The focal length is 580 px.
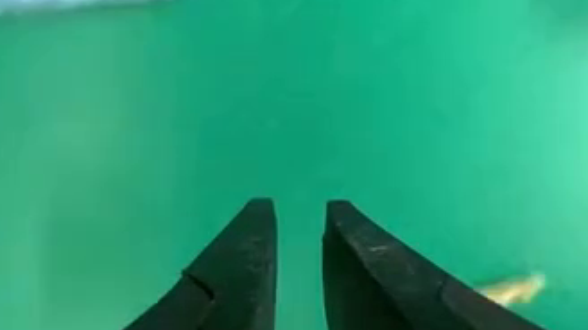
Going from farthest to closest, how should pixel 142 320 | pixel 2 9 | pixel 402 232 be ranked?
pixel 402 232 → pixel 2 9 → pixel 142 320

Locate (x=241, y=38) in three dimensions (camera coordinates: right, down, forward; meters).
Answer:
(-0.023, -0.055, 0.253)

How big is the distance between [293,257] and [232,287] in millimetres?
185

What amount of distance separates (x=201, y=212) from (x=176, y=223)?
11 mm

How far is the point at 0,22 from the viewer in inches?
9.09

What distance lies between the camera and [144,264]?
24.2 cm

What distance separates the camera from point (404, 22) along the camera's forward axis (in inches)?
10.60

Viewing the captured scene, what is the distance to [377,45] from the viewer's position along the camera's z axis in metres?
0.266

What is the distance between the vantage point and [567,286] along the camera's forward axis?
0.283 m

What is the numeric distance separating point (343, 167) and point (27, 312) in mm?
145

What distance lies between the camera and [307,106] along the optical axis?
25.8 centimetres

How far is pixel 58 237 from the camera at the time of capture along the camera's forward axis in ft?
0.769

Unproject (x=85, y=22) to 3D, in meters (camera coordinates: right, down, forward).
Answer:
(-0.088, -0.060, 0.238)

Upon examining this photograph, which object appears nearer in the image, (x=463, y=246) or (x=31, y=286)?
(x=31, y=286)

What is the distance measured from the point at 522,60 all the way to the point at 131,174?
0.188 m

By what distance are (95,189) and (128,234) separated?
0.075 feet

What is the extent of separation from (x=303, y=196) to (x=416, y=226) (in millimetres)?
54

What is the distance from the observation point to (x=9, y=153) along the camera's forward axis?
23.1 centimetres

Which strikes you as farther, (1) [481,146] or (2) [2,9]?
(1) [481,146]

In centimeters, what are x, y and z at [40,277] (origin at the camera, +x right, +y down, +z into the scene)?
(-10.3, 4.5, 23.2)

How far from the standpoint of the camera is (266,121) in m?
0.254

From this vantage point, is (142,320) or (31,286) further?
(31,286)

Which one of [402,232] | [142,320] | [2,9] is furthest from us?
[402,232]
